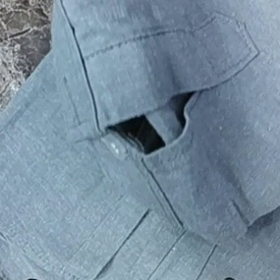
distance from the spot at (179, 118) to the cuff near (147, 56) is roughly 2.5 centimeters
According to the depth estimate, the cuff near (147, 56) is 10.8 centimeters from the camera.
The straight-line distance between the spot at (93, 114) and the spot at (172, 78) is 3.0 centimeters.
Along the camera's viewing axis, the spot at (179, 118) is 12.0 centimeters out.
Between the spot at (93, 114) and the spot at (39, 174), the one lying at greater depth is the spot at (39, 174).
